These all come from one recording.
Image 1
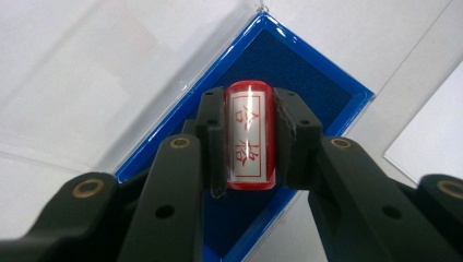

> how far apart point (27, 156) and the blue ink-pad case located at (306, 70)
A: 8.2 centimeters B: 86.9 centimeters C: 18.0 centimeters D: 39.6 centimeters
C
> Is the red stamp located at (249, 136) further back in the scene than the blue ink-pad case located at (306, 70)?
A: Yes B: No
B
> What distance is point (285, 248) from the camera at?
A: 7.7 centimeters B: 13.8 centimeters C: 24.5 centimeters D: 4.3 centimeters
B
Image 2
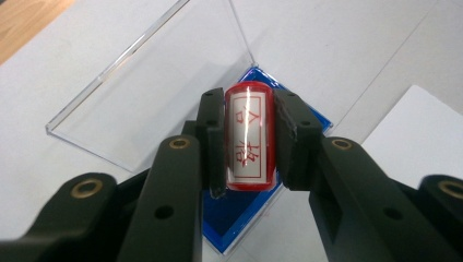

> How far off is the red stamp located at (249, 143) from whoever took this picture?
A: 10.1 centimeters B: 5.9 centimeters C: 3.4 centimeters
A
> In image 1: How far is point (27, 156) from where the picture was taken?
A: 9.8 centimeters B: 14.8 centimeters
B
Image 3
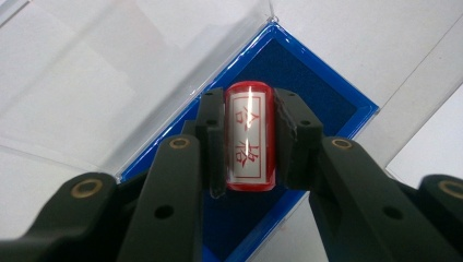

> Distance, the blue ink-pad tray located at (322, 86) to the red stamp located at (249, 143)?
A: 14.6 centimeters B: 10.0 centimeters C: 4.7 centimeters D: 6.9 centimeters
D
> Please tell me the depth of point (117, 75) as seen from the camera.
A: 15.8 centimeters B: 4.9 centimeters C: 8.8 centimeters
A
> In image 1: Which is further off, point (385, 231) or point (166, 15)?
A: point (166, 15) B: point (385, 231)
A
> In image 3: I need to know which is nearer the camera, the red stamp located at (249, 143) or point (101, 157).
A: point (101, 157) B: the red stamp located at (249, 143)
B
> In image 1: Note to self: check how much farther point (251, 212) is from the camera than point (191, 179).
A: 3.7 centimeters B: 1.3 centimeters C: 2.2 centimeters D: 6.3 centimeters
D
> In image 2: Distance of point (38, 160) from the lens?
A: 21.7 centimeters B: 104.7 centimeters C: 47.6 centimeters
A
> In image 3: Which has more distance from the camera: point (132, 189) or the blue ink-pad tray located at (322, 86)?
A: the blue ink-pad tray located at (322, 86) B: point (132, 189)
A
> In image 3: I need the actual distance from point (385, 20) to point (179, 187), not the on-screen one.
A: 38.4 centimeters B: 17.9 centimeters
B
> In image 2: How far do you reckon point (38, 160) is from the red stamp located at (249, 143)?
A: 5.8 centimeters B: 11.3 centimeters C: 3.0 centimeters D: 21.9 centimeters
D
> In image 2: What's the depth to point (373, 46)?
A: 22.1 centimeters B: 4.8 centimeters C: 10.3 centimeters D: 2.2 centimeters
A
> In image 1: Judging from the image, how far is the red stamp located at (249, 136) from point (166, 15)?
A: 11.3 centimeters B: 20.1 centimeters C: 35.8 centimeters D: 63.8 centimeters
A
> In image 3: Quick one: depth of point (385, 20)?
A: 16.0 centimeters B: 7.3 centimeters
A
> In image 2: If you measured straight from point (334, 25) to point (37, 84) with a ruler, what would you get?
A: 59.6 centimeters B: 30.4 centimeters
B
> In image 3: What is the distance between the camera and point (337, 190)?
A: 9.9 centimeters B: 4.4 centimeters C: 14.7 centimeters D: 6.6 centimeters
D
